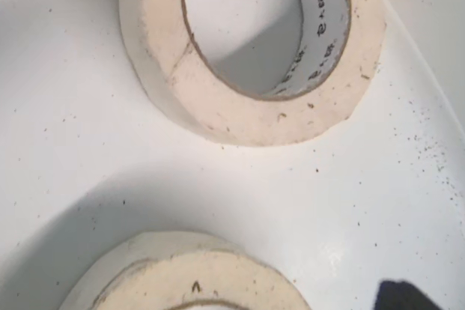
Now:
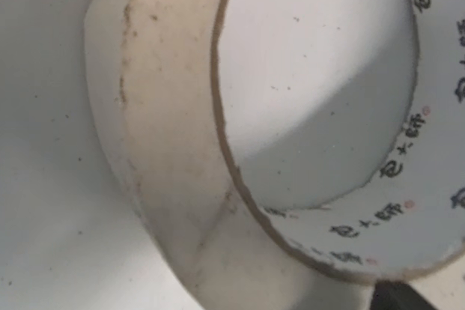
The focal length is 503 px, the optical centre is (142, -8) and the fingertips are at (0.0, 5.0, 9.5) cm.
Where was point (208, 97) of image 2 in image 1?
out of view
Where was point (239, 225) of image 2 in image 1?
[193, 59]
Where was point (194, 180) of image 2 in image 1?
[172, 35]
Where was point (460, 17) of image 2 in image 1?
out of view
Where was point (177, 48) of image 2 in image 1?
out of view
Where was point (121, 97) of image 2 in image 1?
out of view
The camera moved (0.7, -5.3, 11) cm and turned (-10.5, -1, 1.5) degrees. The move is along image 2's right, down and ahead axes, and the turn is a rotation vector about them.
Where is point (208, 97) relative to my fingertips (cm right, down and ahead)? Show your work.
In image 1: out of view, so can't triangulate
Depth by eye ~ 9.3 cm
Right of the camera = (x - centre x) * depth / focal length = (208 - 142) * 9.3 / 503 = 1.2 cm
Down from the camera = (y - centre y) * depth / focal length = (97 - (-8)) * 9.3 / 503 = 1.9 cm
From the fingertips = (right, down, depth) - fingertips = (1.2, 1.9, 9.3) - (0.0, 5.0, 9.5) = (1.2, -3.1, -0.2) cm
Would closing now pinch that exact spot? no
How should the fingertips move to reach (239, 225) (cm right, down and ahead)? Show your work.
In image 1: (193, 59)
Lens distortion: small
With the camera's turn undone = (193, 59) rotated by (10.5, 1, -1.5) degrees = (202, -35)
Parallax in y = -35 - 225 = -260 px
Pixels from centre = -35 - (-8) = -27 px
Depth = (focal length * move down - pixels from centre * move ahead) / parallax = (503 * (-5.3) - (-27) * 11) / (-260) = (-2665.9 - (-297)) / (-260) = -2368.9 / (-260) = 9.1 cm
Right of the camera ~ 1.8 cm
Down from the camera ~ 3.9 cm
From the fingertips = (right, down, depth) - fingertips = (1.8, 3.9, 9.1) - (0.0, 5.0, 9.5) = (1.8, -1.1, -0.4) cm
Would closing now pinch that exact spot? maybe
